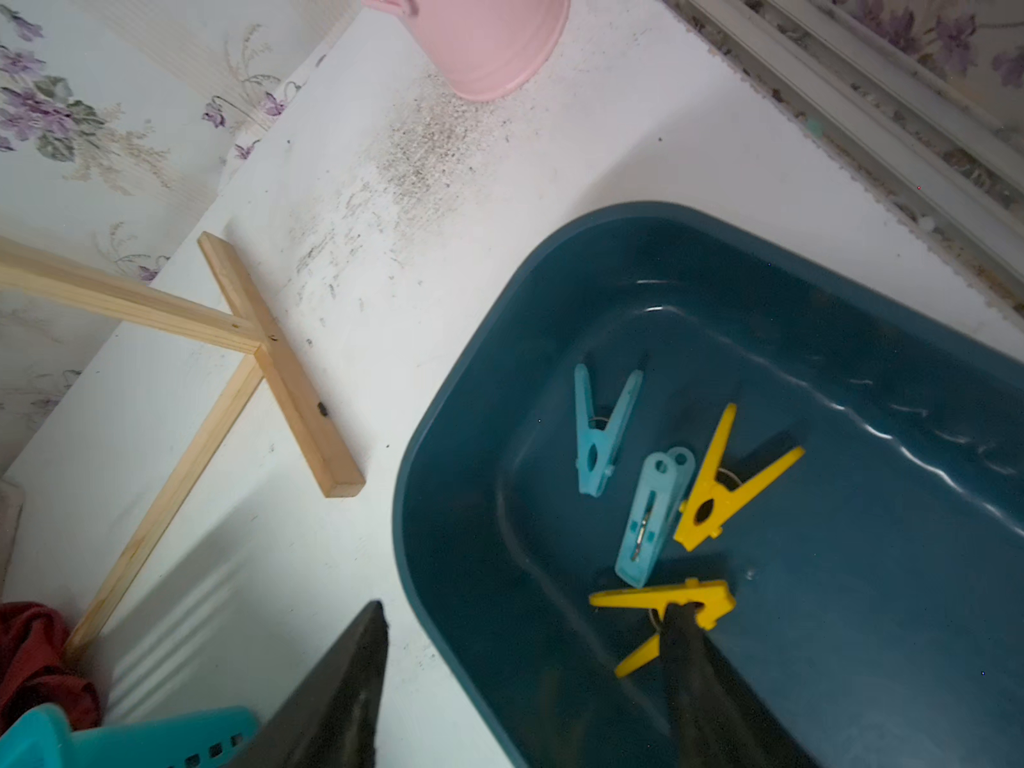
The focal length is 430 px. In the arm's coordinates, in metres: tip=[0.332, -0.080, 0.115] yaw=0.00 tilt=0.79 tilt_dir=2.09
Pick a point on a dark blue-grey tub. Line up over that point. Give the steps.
Dark blue-grey tub: at (926, 564)
Spot straight below the gripper: (627, 557)
Offset right in the image ≈ 0.099 m
Offset up in the image ≈ 0.005 m
Image right, in the arm's axes = (cos(yaw), sin(yaw)) = (cos(0.00), sin(0.00)) = (1.000, 0.000)
Image up, in the arm's axes = (-sin(yaw), cos(yaw)) = (0.000, 1.000)
Move = offset right · image right + offset up · image up = 0.099 · (1.000, 0.000) + 0.005 · (0.000, 1.000) = (0.099, 0.005) m
Target = tip + move = (0.332, -0.080) + (0.099, 0.005) = (0.431, -0.075) m
Length of the move = √(0.099² + 0.005²) = 0.099 m
Lined up to begin with (within 0.02 m)? 0.099 ≥ 0.02, so no
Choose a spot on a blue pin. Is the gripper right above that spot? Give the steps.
Blue pin: at (598, 441)
Spot straight below the gripper: (627, 557)
Offset right in the image ≈ -0.011 m
Offset up in the image ≈ 0.046 m
Image right, in the arm's axes = (cos(yaw), sin(yaw)) = (cos(0.00), sin(0.00)) = (1.000, 0.000)
Image up, in the arm's axes = (-sin(yaw), cos(yaw)) = (0.000, 1.000)
Move = offset right · image right + offset up · image up = -0.011 · (1.000, 0.000) + 0.046 · (0.000, 1.000) = (-0.011, 0.046) m
Target = tip + move = (0.332, -0.080) + (-0.011, 0.046) = (0.321, -0.034) m
Length of the move = √((-0.011)² + 0.046²) = 0.047 m
Lined up (within 0.02 m)? 0.047 ≥ 0.02, so no
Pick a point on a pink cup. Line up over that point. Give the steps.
Pink cup: at (486, 41)
Spot straight below the gripper: (627, 557)
Offset right in the image ≈ -0.068 m
Offset up in the image ≈ 0.264 m
Image right, in the arm's axes = (cos(yaw), sin(yaw)) = (cos(0.00), sin(0.00)) = (1.000, 0.000)
Image up, in the arm's axes = (-sin(yaw), cos(yaw)) = (0.000, 1.000)
Move = offset right · image right + offset up · image up = -0.068 · (1.000, 0.000) + 0.264 · (0.000, 1.000) = (-0.068, 0.264) m
Target = tip + move = (0.332, -0.080) + (-0.068, 0.264) = (0.264, 0.184) m
Length of the move = √((-0.068)² + 0.264²) = 0.273 m
Lined up to begin with (within 0.02 m)? 0.273 ≥ 0.02, so no
